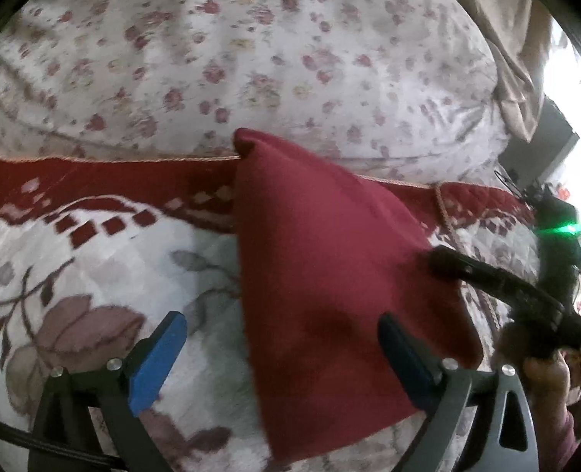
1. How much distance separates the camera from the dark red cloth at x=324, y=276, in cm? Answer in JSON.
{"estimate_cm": 13.2}
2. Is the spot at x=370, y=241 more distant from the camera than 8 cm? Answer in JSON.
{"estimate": true}
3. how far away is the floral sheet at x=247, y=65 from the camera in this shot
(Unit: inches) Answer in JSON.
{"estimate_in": 9.6}
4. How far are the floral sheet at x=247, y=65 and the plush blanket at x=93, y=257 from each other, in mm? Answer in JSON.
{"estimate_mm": 280}
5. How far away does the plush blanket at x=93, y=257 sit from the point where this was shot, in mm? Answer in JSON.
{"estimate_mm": 142}
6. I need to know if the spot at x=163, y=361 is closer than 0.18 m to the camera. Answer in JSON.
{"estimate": true}
